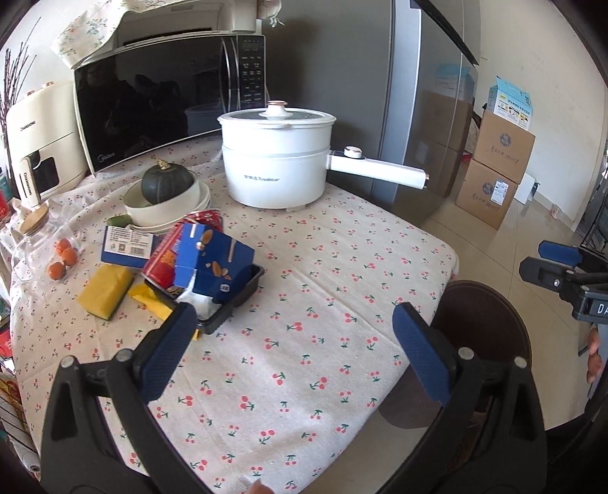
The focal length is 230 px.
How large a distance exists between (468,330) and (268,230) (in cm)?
45.6

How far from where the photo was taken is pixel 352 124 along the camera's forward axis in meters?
0.572

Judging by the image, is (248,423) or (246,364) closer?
(248,423)

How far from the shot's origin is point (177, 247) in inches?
8.69

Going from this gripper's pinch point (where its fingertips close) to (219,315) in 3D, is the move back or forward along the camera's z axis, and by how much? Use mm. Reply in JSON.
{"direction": "forward", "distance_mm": 88}

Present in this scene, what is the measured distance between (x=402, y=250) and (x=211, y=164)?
0.475m

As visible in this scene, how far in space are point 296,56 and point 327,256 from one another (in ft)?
2.253

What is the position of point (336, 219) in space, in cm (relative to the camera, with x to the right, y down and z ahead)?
(7.6, -3.7, 41.9)

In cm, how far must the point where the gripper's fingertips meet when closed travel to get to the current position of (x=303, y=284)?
17.0

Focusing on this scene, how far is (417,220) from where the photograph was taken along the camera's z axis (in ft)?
2.442

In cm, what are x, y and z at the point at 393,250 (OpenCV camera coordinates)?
(16.0, 1.7, 35.2)

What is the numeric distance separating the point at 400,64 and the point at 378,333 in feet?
1.801

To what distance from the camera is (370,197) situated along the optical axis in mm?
591

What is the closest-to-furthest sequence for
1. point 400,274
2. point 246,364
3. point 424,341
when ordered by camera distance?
point 424,341 → point 246,364 → point 400,274

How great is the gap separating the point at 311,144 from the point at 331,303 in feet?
0.835

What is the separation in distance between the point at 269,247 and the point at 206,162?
0.332m

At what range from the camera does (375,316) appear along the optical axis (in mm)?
256

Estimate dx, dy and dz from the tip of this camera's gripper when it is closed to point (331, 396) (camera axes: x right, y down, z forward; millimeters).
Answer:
(36, 113, 52)

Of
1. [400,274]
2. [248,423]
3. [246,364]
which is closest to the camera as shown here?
[248,423]

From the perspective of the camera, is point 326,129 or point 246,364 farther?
point 326,129

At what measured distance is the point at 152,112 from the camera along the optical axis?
366 mm

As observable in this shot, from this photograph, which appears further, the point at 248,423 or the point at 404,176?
the point at 404,176

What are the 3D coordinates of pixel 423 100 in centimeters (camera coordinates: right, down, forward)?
(31.2, -33.5, 42.6)

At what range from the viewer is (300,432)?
0.515 feet

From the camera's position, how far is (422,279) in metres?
0.301

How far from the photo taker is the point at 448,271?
0.311 metres

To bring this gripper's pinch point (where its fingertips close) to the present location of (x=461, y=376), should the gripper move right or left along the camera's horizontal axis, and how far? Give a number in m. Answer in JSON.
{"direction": "right", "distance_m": 0.055}
